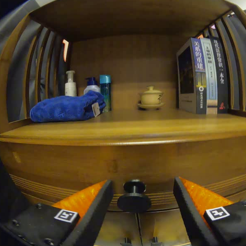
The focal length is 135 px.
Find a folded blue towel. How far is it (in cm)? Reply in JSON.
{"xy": [67, 108], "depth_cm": 26.6}
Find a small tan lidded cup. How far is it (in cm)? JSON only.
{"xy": [151, 97], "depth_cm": 44.1}
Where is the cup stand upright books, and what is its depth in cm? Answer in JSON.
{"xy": [203, 76], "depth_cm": 31.7}
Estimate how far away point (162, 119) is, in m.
0.259
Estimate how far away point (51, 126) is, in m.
0.218
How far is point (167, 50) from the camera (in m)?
0.501
